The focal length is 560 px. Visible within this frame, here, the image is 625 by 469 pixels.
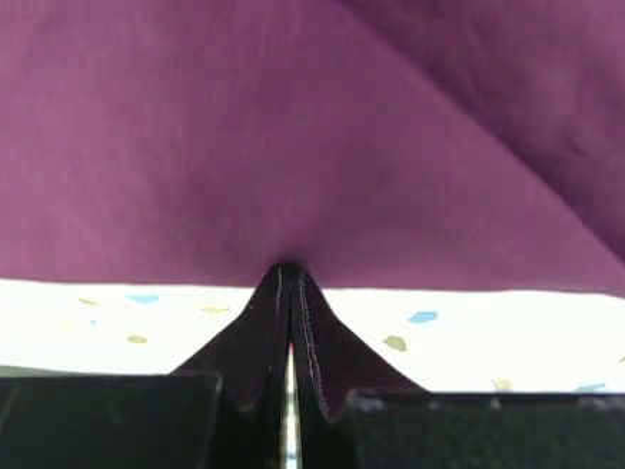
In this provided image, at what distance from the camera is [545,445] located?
32 millimetres

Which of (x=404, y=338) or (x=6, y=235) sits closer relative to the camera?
(x=6, y=235)

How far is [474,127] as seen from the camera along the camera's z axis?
154 mm

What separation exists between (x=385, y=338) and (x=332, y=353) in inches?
6.62

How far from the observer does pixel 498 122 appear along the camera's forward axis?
154mm

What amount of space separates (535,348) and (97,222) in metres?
0.190

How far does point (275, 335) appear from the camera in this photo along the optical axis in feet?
0.326

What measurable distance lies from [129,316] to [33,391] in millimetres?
241

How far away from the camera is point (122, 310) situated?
25.8 cm

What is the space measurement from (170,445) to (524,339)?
0.236m

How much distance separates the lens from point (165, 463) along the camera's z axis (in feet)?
0.102

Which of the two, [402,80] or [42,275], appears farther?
[42,275]

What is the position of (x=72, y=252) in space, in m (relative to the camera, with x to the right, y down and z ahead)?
(-0.076, 0.006, 0.174)

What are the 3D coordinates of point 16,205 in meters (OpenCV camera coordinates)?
(-0.086, -0.009, 0.160)

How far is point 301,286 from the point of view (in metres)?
0.129

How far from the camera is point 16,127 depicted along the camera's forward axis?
14.1 centimetres

